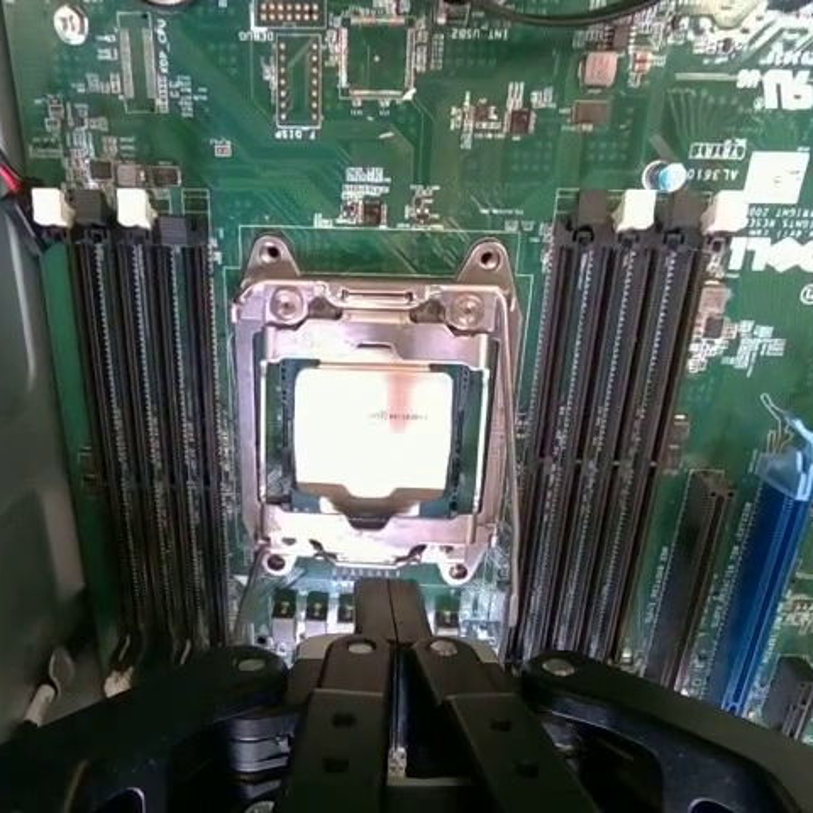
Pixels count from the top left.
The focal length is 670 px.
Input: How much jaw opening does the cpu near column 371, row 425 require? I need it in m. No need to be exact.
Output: It's about 0.04 metres across.
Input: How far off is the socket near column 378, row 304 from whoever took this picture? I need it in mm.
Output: It's 171 millimetres away.
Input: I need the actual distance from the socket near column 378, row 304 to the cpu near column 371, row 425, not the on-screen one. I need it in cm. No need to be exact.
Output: 3 centimetres
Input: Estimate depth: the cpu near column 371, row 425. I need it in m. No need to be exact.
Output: Approximately 0.18 metres.
